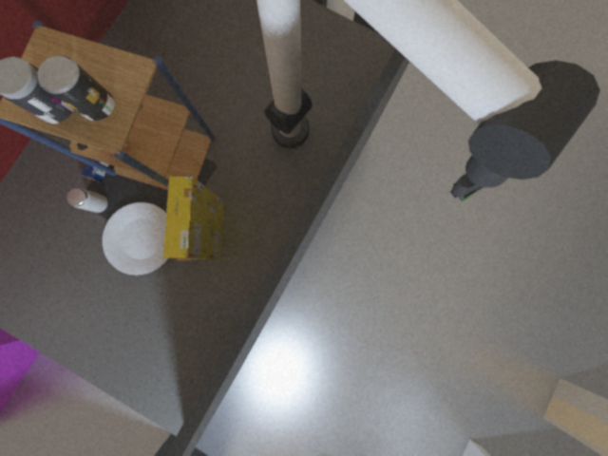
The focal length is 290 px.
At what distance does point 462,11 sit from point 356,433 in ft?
6.234

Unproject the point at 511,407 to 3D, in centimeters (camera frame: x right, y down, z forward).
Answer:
(116.8, 100.8, 165.0)

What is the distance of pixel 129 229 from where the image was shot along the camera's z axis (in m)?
1.003

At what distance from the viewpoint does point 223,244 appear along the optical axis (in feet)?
3.290

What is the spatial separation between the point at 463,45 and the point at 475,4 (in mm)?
2259

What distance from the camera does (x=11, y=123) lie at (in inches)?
26.00

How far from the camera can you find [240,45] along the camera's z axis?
1093 mm

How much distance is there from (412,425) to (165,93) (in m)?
2.021

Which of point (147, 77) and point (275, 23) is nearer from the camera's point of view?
point (275, 23)

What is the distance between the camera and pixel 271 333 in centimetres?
169.1

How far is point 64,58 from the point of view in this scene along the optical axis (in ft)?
1.738

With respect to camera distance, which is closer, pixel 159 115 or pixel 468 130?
pixel 159 115

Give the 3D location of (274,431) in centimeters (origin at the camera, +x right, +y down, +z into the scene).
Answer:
(-16.6, 113.2, 162.8)

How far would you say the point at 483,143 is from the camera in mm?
404

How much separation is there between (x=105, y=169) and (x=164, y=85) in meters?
0.374

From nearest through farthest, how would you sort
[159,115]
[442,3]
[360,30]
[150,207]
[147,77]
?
[442,3]
[147,77]
[159,115]
[150,207]
[360,30]

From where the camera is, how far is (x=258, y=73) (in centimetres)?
108.0
